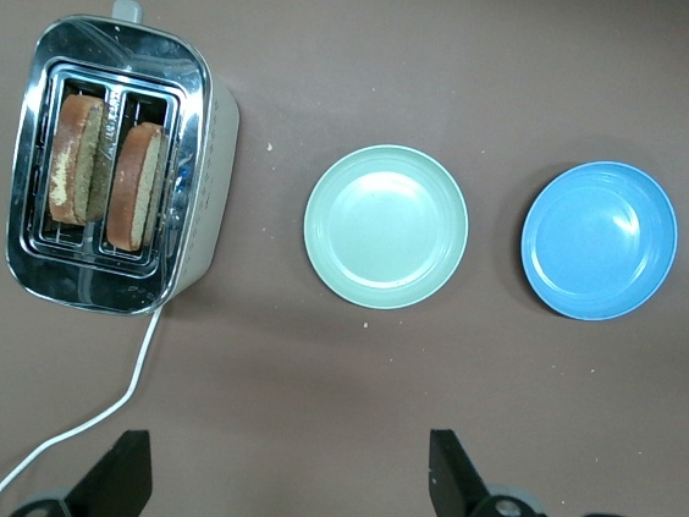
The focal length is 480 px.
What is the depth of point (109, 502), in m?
0.12
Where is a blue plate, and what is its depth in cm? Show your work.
Position in the image: (599, 237)
Edge pixels: (599, 163), (599, 319)
Span in the image = 319 − 163 = 156 px
Actual span ≈ 19.9 cm
Distance = focal length × actual span ÷ span in the image = 480 × 19.9 ÷ 156 = 61.2 cm
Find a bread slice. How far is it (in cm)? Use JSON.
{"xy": [137, 164], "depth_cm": 35.9}
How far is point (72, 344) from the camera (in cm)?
60.5
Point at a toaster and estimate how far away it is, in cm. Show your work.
Position in the image: (150, 77)
Edge pixels: (100, 310), (144, 26)
Span in the image = √((144 − 100)² + (310 − 26)²) = 287 px
Actual span ≈ 24.4 cm
Distance = focal length × actual span ÷ span in the image = 480 × 24.4 ÷ 287 = 40.8 cm
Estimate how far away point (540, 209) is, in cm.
58.7
